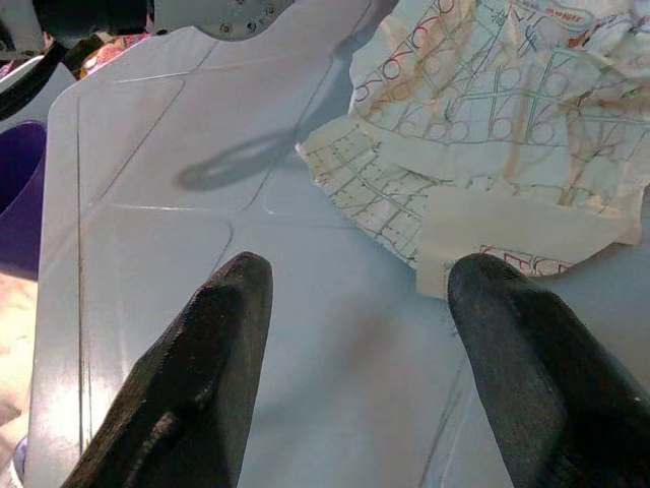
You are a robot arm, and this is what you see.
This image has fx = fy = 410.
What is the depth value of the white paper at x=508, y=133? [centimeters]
Somewhere near 14.2 centimeters.

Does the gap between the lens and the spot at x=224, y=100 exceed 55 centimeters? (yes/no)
no

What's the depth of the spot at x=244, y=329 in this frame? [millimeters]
I'd say 71 millimeters.

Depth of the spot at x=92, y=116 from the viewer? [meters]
Somewhere near 0.314 meters.

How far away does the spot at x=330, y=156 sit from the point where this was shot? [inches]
Looks like 7.1 inches.

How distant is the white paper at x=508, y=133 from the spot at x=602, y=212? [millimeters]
Roughly 41 millimeters in a straight line.

